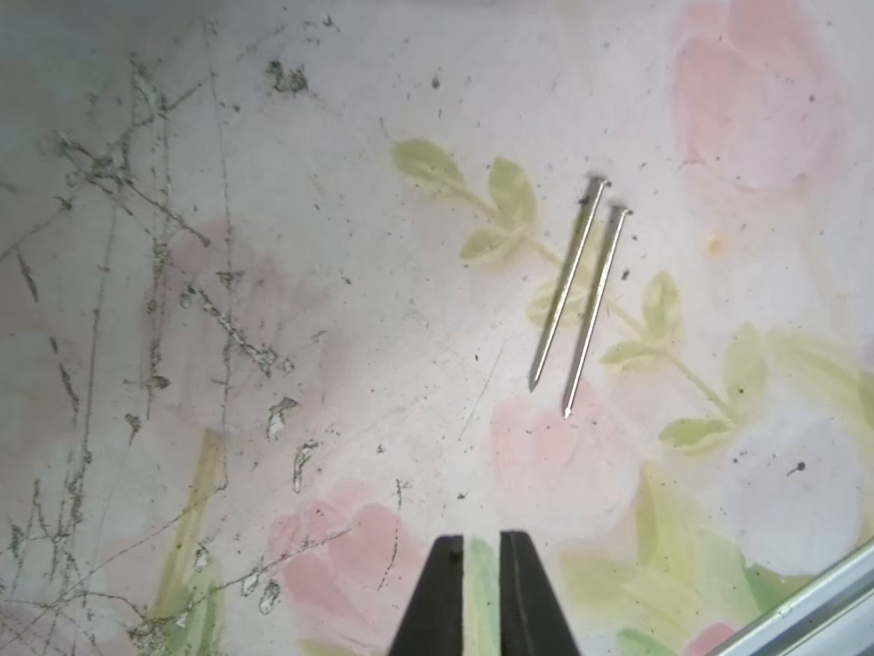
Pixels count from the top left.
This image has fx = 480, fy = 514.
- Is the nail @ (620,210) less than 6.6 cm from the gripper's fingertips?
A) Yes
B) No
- B)
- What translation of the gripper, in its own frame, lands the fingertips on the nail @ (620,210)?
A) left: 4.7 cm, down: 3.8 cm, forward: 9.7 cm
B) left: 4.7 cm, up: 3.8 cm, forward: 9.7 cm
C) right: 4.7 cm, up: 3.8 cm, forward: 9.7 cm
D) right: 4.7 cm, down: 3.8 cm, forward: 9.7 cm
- C)
